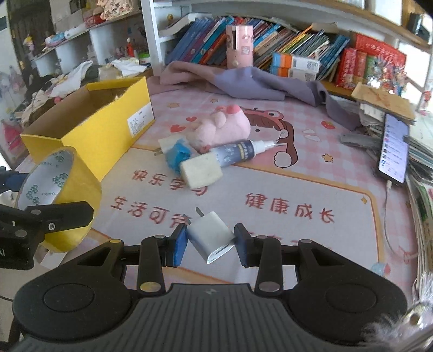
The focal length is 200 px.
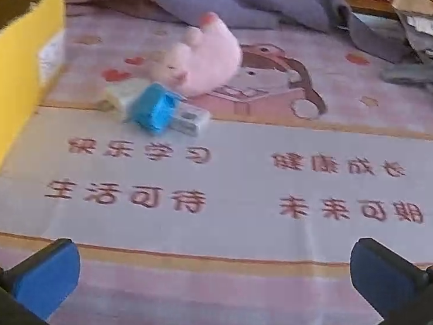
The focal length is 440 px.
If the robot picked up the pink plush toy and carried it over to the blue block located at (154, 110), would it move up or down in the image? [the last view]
Down.
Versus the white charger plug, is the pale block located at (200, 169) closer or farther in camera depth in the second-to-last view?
Farther.
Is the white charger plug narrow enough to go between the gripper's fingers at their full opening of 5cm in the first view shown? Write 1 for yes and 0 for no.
1
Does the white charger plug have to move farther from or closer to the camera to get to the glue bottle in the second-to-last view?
Farther.
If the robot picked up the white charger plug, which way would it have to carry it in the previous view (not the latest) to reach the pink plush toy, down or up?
Up.
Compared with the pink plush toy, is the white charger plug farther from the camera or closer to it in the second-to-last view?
Closer.
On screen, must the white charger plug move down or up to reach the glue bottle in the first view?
Up.
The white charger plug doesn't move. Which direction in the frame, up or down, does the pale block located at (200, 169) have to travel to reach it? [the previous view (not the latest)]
Down.
